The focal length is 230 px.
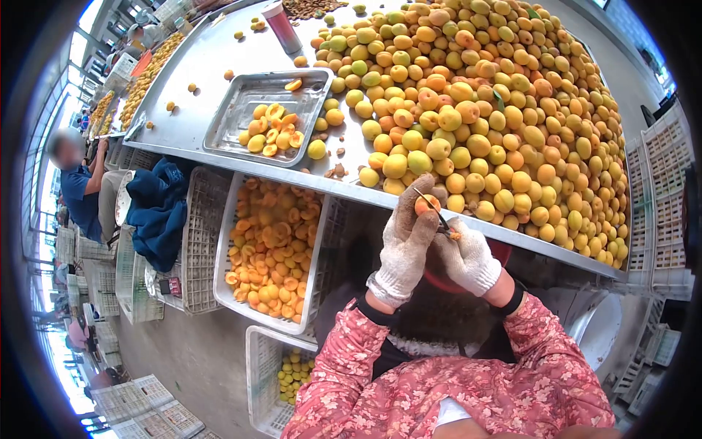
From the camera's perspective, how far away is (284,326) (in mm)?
541

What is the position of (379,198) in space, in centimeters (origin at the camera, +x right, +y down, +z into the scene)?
(3.3, -3.5, 38.2)

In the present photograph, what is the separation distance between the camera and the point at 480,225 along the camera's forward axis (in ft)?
1.147

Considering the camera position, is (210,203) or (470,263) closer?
(470,263)

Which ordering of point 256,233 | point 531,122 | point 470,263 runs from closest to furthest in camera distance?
point 470,263 → point 531,122 → point 256,233

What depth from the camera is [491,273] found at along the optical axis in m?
0.268

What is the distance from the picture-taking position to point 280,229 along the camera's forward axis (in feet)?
1.984

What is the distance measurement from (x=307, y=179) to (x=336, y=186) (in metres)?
0.060

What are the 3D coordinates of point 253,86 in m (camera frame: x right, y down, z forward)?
(-0.310, -0.386, 0.517)

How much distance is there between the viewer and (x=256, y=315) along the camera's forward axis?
0.576 metres

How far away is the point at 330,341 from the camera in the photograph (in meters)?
0.309

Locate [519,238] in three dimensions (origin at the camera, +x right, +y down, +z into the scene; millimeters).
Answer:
(293, 35, 333)

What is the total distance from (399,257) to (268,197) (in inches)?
20.82

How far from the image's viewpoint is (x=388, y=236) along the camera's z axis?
0.285m

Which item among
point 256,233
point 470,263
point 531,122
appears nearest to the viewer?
point 470,263

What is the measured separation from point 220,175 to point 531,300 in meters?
0.968

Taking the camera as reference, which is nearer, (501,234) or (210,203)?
(501,234)

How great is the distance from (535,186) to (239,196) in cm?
79.8

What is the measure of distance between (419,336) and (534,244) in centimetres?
52.0

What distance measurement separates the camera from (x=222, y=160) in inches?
17.66

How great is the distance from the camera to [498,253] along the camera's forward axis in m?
0.492

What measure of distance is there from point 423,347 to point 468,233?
1.579 ft
